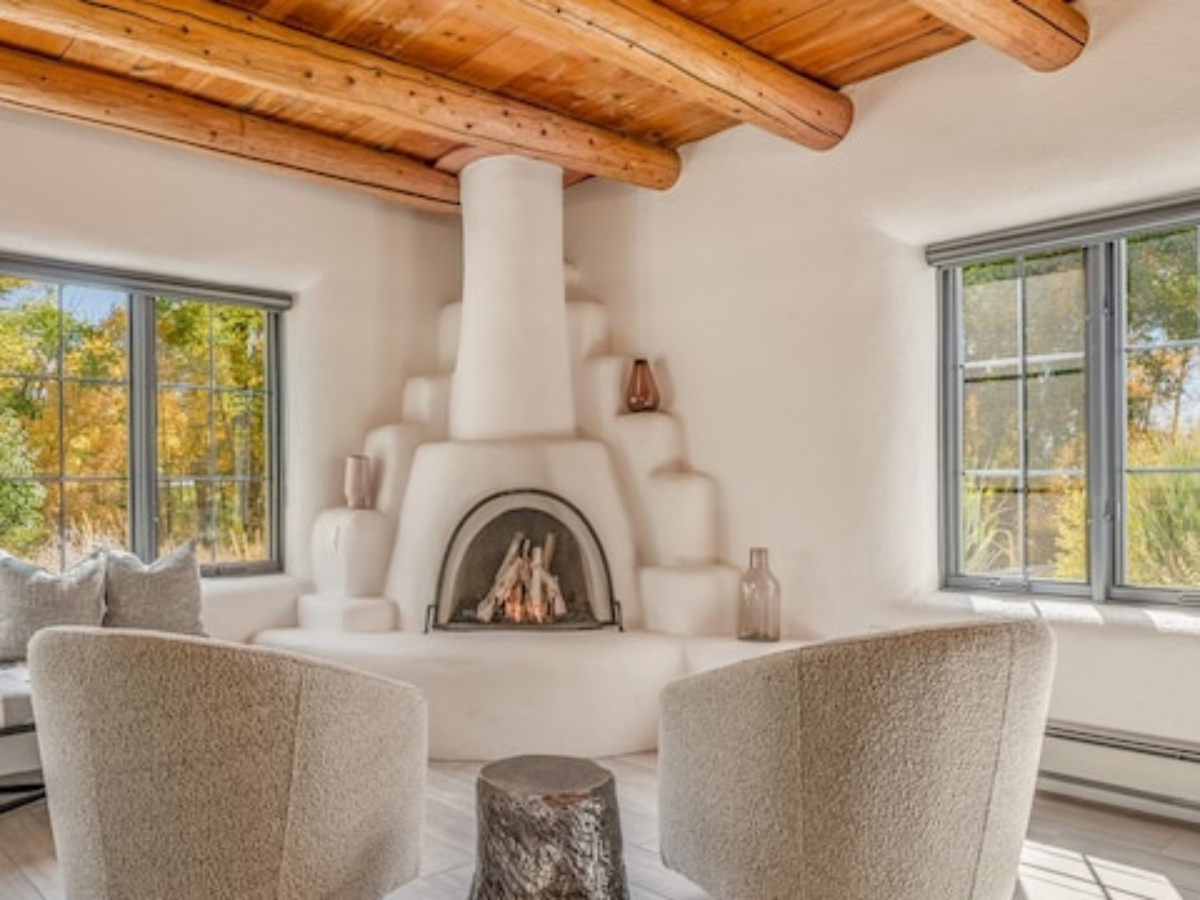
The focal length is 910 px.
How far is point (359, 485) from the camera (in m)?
4.52
